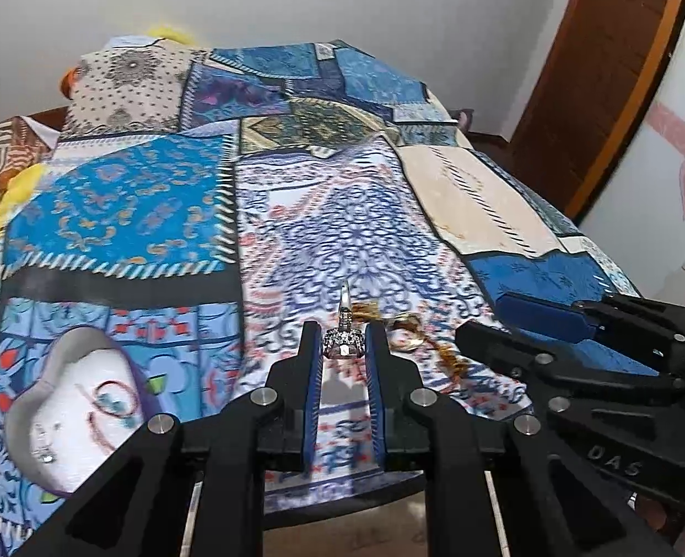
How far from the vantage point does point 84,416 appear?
5.02 inches

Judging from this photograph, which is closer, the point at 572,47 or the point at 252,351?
the point at 252,351

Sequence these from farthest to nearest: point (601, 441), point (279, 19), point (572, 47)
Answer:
point (572, 47)
point (279, 19)
point (601, 441)

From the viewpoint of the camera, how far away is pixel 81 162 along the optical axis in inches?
14.85

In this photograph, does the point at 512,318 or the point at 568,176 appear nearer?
the point at 512,318

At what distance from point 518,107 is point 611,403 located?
236.5cm

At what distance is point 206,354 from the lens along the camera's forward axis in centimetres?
19.4

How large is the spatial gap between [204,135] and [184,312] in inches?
11.57

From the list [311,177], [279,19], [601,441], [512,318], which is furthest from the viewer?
[279,19]

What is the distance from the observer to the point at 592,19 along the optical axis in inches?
40.90

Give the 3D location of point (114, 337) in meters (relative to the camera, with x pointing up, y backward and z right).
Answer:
(-0.042, -0.182, -0.147)

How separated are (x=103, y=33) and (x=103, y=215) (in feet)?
4.314

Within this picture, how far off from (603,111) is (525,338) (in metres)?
1.818

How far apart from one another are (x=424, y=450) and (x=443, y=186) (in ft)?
1.064

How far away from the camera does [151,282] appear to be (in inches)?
8.65

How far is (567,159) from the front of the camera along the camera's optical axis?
1485mm

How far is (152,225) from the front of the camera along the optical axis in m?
0.247

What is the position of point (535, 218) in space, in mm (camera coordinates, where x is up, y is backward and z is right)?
(64, -335, 219)

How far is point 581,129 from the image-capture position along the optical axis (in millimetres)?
1350

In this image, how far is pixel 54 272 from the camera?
0.186 meters

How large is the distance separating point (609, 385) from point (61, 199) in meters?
0.382

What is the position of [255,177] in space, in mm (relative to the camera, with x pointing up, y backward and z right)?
(95, -303, -83)

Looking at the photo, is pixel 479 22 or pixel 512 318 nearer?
pixel 512 318
